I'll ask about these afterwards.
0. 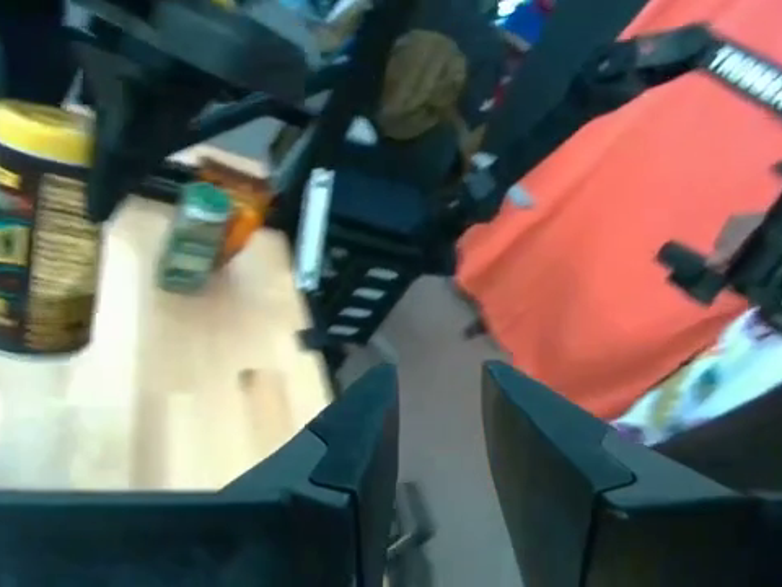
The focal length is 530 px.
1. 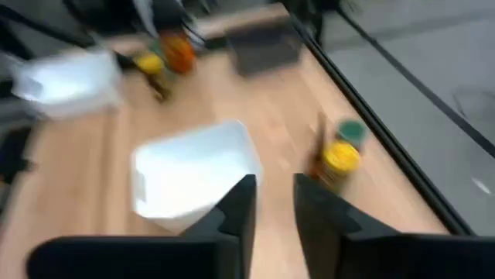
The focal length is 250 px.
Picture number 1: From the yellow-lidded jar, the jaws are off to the left as seen in the photo.
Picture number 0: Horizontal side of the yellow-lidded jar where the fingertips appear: right
